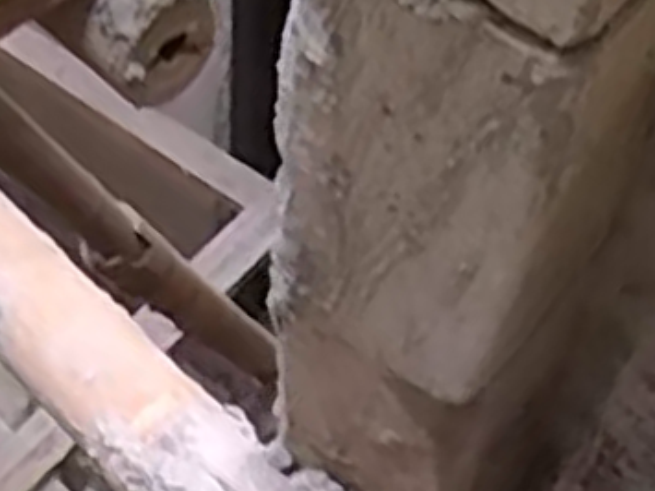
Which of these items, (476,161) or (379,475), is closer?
(476,161)

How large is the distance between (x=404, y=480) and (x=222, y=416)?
12.2cm

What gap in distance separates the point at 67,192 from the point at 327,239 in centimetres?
128.6

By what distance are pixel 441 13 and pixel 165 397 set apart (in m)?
0.353

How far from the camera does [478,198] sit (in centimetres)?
41.1

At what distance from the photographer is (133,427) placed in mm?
645

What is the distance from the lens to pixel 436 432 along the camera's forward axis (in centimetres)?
54.7

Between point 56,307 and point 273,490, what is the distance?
0.171 meters

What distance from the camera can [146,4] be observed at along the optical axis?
847 millimetres

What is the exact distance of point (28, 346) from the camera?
0.688 metres

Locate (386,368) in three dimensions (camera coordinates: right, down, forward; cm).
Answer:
(2.5, 5.2, 52.5)

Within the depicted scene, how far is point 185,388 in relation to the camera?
67.2 cm

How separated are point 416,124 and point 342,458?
10.02 inches

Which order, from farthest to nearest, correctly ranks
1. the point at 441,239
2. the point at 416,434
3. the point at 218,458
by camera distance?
the point at 218,458 > the point at 416,434 > the point at 441,239

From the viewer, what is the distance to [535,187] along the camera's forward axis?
39.6 cm

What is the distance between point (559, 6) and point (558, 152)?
0.057m

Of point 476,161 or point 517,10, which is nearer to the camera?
point 517,10

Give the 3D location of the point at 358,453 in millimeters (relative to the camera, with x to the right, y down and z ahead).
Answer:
(15, 101, 599)

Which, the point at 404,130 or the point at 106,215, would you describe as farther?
the point at 106,215

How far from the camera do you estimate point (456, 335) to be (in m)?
0.474

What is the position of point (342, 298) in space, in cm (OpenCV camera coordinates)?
(0.6, 2.2, 50.4)

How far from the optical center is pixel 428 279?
1.501 ft

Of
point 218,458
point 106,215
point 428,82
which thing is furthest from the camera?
point 106,215
